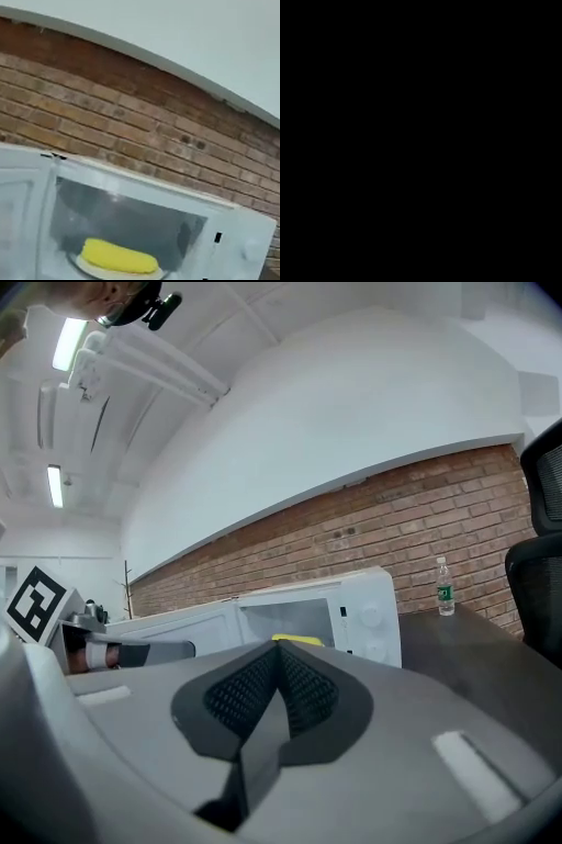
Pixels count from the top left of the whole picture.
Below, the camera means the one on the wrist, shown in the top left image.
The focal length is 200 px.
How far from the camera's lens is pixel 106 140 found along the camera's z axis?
83.4 cm

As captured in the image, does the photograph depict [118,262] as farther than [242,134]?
No

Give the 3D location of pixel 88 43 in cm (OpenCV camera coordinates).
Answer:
(-23.1, -38.9, 88.2)

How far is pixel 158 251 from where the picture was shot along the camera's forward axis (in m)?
0.439

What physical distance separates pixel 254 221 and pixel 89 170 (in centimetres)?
30.4

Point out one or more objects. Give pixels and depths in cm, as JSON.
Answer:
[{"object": "white plate", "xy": [124, 278], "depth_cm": 34.1}]

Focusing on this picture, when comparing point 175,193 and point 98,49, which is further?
point 98,49

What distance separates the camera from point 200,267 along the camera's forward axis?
324 mm

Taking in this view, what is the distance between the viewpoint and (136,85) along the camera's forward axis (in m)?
0.857

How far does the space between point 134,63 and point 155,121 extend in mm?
253

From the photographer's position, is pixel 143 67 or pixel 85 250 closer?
pixel 85 250

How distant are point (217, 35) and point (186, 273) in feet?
2.746

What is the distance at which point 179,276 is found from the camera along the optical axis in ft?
1.190

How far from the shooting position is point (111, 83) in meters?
0.861

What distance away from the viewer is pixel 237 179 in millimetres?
805

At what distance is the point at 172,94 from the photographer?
0.851m

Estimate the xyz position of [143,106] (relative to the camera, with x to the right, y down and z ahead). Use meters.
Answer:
(0.010, -0.131, 0.848)

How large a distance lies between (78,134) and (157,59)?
401 millimetres
